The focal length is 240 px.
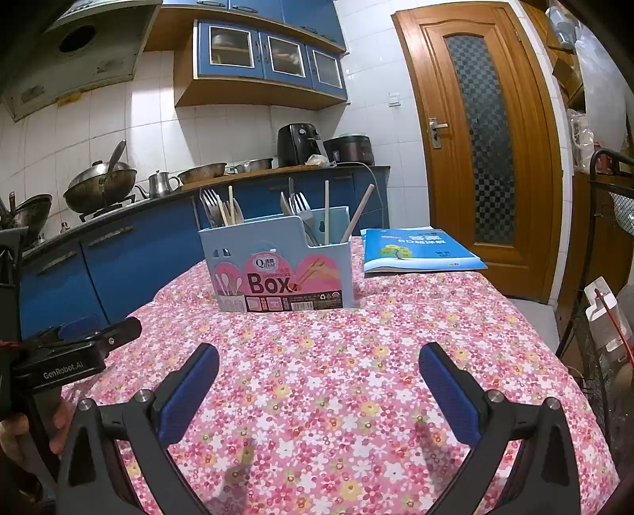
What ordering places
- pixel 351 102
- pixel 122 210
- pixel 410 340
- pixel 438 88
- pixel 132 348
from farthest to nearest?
pixel 351 102 > pixel 438 88 > pixel 122 210 > pixel 132 348 > pixel 410 340

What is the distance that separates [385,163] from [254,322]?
151.8 centimetres

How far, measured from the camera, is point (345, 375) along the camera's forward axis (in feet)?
0.588

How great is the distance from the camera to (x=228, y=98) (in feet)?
3.318

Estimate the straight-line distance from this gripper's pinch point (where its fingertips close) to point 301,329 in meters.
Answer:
0.122

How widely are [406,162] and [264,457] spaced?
1607 millimetres

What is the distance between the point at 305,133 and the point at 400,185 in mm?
697

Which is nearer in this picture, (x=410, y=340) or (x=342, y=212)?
(x=410, y=340)

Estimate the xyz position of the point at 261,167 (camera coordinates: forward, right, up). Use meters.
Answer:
(1.113, -0.281, 0.543)

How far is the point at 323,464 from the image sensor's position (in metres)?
0.110

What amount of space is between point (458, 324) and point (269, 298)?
21.4 cm

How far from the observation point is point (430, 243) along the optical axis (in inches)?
17.44

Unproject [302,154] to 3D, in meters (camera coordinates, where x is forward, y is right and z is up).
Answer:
(1.171, -0.078, 0.641)

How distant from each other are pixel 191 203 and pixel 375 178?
3.522ft

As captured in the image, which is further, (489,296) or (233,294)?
(233,294)

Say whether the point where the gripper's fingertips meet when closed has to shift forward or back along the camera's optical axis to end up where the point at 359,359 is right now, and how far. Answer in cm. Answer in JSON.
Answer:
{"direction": "forward", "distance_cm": 6.3}

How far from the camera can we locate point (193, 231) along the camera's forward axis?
672 millimetres

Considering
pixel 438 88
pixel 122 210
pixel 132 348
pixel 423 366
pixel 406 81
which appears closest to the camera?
pixel 423 366

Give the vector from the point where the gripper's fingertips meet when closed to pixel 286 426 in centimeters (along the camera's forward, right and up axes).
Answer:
(1.1, -2.2, -6.4)

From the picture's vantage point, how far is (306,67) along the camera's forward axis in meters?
1.063

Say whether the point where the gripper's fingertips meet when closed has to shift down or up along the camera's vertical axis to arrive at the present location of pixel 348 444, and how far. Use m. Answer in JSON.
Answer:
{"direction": "down", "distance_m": 0.066}

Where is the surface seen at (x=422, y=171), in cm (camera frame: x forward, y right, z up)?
(131.7, 64.9, 64.7)

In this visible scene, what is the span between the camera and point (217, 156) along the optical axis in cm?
113.5

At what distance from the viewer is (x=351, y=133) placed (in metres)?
1.507

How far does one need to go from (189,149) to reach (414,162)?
131.2 centimetres

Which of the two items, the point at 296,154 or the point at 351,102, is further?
the point at 351,102

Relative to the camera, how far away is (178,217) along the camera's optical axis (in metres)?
0.626
